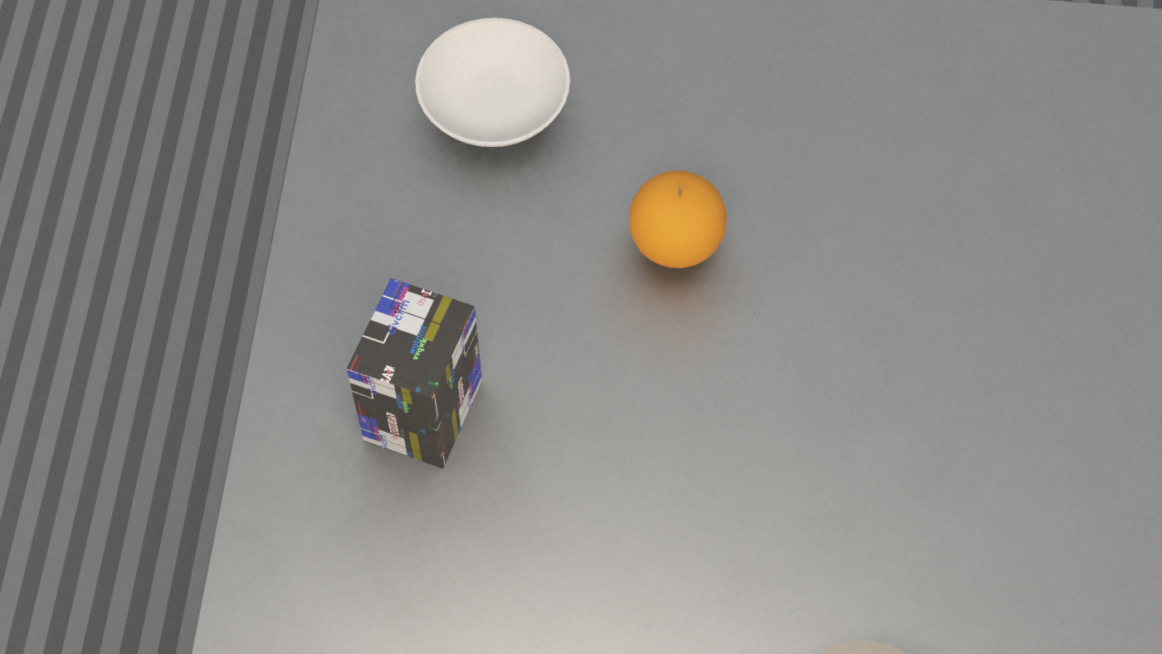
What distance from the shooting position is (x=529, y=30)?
159.4 centimetres

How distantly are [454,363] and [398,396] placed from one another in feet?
0.15

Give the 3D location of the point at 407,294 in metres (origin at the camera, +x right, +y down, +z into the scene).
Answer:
(-0.120, -0.023, 1.380)

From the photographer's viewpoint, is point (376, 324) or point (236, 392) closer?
point (376, 324)

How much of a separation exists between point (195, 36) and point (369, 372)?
1180 mm

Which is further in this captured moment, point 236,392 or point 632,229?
point 236,392

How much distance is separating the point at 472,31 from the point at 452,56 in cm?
2.6

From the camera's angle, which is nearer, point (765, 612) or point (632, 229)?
point (765, 612)

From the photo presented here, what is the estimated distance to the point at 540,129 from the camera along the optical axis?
1.55 meters

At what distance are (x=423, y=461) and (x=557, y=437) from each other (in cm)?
10.0

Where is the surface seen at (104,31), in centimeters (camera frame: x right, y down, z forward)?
(-58.1, -36.0, 242.0)

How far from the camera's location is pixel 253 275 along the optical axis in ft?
7.41

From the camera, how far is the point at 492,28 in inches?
63.03

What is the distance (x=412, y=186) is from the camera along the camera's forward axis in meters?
1.56

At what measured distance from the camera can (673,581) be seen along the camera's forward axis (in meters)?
1.41

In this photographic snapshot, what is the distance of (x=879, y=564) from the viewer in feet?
4.63

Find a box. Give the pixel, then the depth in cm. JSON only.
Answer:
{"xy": [416, 373], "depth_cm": 135.1}

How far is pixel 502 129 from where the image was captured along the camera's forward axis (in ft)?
5.19
